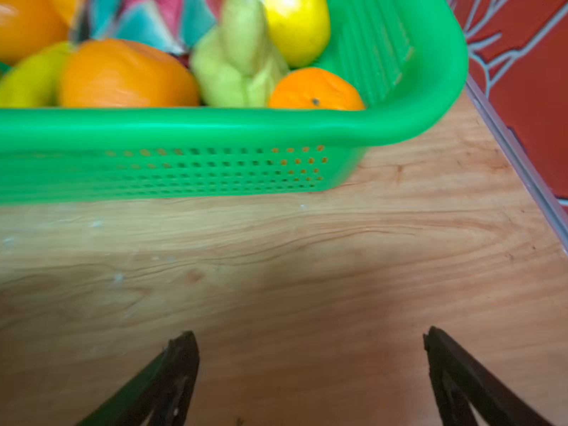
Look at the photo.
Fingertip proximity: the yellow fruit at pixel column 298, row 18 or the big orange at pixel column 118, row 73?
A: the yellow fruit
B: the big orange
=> B
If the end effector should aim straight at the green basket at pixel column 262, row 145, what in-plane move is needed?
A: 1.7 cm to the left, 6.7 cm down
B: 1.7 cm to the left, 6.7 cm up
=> B
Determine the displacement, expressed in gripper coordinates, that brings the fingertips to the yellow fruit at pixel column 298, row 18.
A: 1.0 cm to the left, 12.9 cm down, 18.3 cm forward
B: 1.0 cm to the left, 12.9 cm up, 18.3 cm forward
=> B
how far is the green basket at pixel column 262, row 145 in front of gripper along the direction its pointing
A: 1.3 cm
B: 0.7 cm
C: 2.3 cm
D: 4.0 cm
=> C
